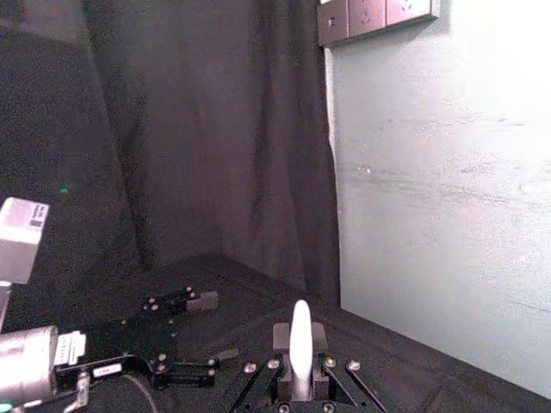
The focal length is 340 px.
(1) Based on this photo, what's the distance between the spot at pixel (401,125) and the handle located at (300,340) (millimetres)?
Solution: 679 mm
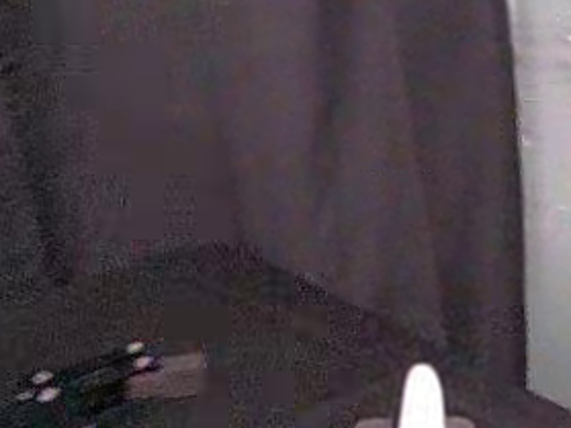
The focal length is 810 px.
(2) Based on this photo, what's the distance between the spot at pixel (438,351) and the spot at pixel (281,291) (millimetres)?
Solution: 179 mm
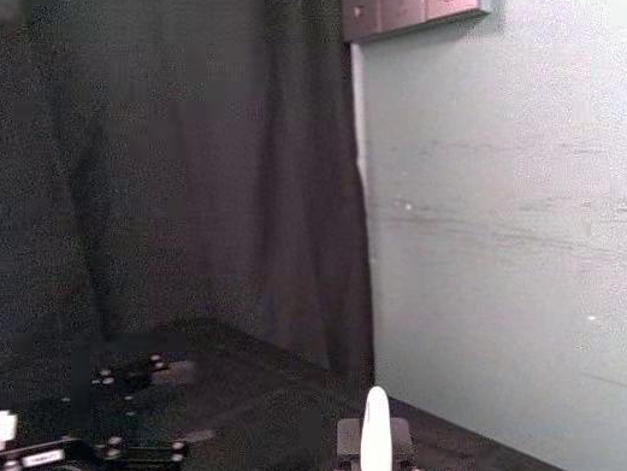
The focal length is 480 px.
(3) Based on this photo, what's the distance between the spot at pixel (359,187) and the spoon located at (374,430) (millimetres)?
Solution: 776 mm
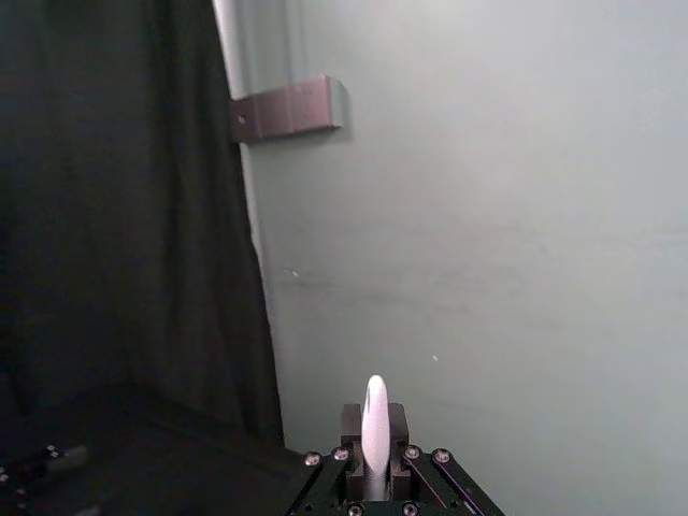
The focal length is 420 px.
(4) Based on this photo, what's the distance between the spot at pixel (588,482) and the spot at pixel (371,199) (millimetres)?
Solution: 600 mm
